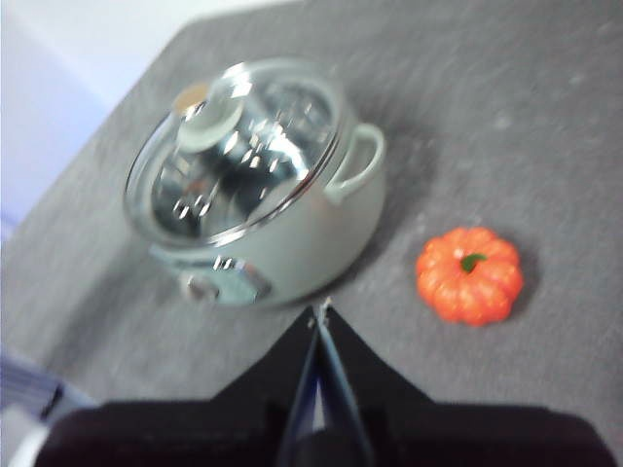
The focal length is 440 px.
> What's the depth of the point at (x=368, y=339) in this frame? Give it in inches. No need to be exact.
16 inches.
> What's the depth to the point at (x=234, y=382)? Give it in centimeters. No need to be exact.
8 centimeters.
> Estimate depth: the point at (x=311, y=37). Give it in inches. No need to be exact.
29 inches.
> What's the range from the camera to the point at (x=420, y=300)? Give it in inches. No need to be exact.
16 inches.
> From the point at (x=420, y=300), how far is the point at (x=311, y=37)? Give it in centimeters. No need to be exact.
53 centimeters.
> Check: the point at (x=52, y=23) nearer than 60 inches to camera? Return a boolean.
True
